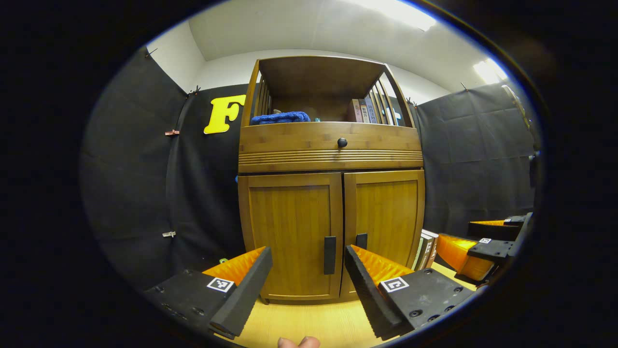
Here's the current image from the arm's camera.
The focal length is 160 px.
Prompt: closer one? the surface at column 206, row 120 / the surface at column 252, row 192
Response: surface at column 252, row 192

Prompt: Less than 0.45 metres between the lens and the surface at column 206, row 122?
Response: nope

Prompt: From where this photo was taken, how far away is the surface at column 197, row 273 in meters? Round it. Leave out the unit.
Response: 0.06

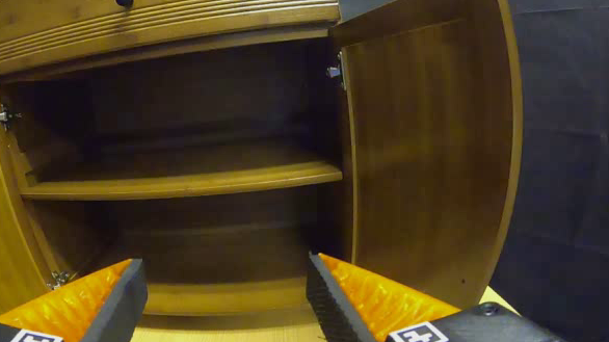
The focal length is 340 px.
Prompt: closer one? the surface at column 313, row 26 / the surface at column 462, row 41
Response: surface at column 462, row 41

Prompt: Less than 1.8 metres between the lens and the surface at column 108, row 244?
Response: yep

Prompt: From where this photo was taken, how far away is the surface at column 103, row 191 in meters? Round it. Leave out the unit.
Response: 0.46

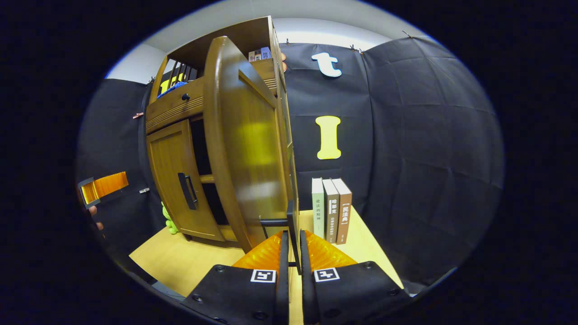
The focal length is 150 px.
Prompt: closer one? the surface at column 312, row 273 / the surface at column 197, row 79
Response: surface at column 312, row 273

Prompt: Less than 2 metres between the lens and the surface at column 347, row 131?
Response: yep

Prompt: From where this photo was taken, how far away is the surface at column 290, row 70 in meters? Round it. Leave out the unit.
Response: 0.79

